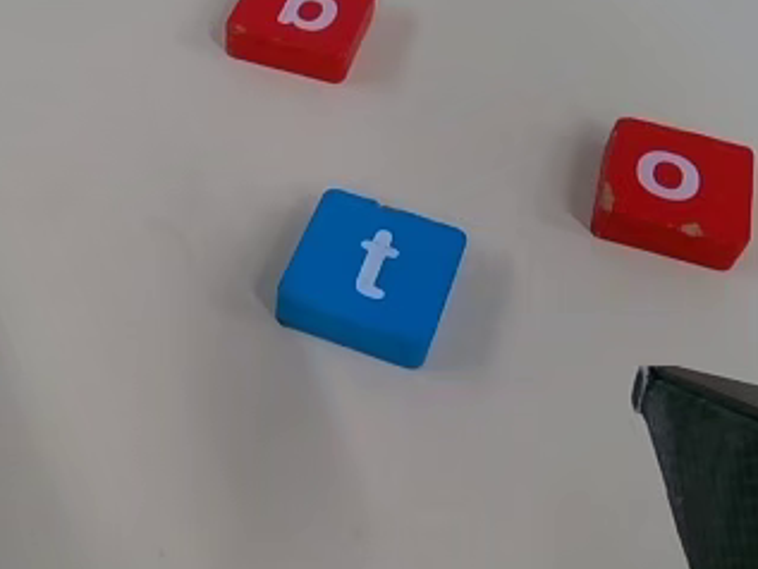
Operator: For my lab report, what is the width of the blue block at x=371, y=268?
A. 51mm
B. 30mm
Robot: B
Operator: I want to know how far the blue block at x=371, y=268 is from the camera.
A. 259mm
B. 183mm
C. 367mm
D. 519mm
Robot: B
